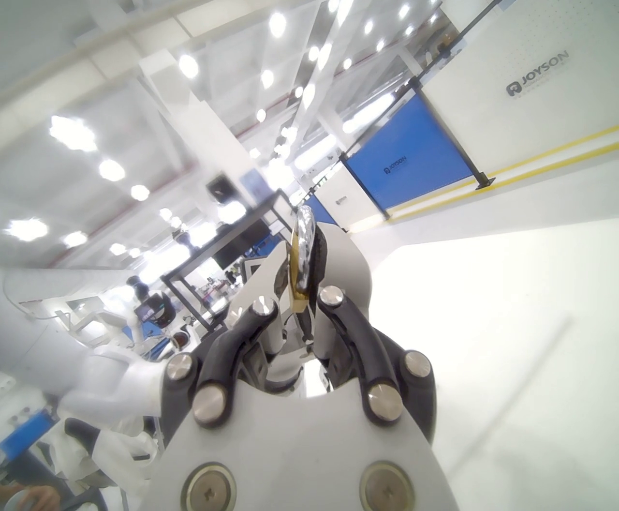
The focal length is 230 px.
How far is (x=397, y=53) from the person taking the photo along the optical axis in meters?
4.849

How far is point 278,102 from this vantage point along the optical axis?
4.500 metres

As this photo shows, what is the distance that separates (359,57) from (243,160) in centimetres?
366.9

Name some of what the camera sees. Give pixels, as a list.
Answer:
- lock (302,241)

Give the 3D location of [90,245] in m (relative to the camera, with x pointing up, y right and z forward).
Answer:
(-0.012, -4.141, 4.222)

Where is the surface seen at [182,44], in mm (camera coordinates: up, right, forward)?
(1975, -1242, 2171)

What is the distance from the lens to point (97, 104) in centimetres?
241.5

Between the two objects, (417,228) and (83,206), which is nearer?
(417,228)

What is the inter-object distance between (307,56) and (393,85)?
2.576 m

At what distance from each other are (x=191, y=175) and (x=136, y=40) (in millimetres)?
2702

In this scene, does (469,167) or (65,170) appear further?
(65,170)

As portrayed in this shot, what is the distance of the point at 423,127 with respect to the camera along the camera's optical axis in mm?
2119

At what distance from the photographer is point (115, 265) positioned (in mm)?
5273

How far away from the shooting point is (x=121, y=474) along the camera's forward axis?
1059 millimetres

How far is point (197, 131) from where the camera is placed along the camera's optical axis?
8.883 ft

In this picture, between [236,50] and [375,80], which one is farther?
[375,80]

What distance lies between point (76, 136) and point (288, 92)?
11.082ft

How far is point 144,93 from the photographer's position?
2.709m
